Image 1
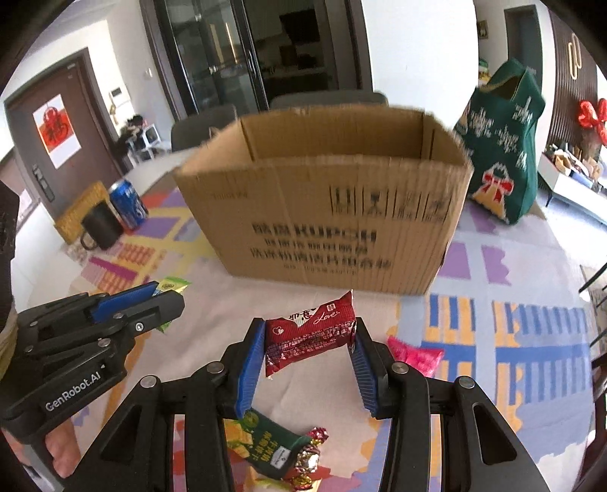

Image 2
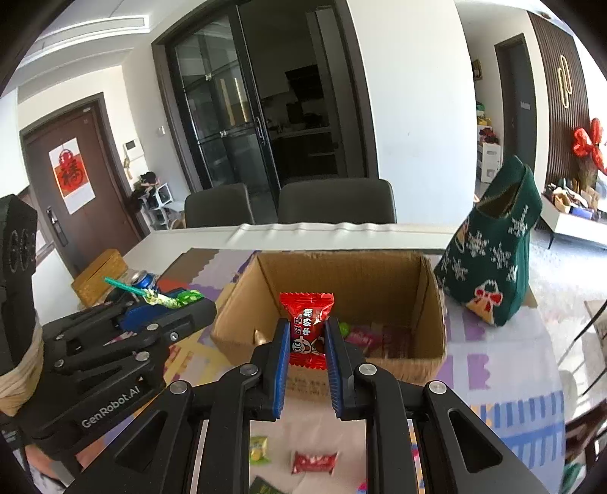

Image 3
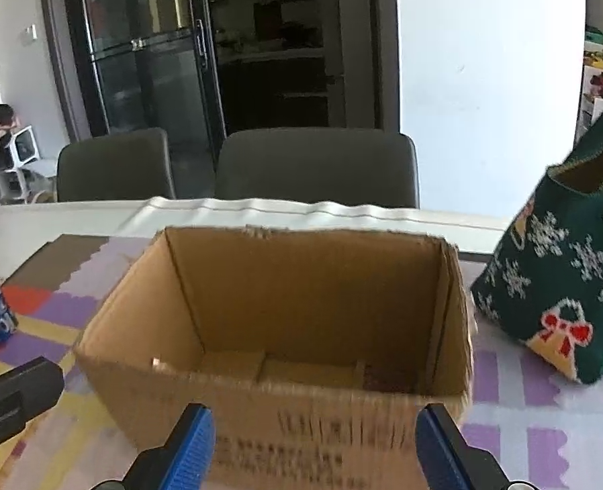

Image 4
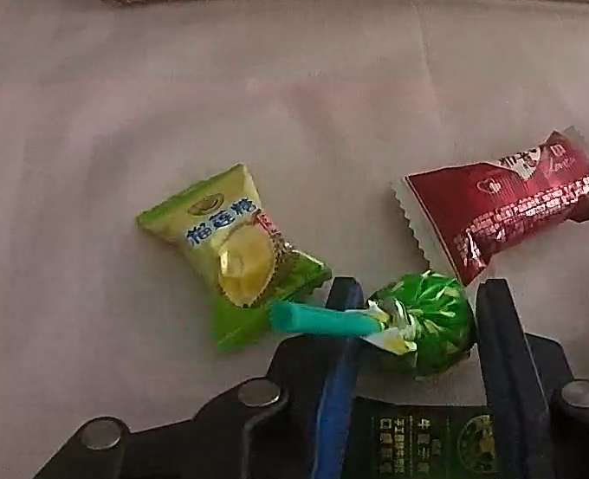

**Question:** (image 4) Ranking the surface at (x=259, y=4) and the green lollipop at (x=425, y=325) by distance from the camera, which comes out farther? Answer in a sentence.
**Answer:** The surface at (x=259, y=4) is the more distant one.

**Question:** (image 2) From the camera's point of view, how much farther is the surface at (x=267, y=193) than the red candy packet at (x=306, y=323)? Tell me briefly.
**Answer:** Something like 64.8 inches.

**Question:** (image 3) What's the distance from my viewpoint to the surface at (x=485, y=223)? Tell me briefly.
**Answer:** Roughly 24.2 inches from the viewpoint.

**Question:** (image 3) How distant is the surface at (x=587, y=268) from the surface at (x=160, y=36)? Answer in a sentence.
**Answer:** I get 69.7 inches.

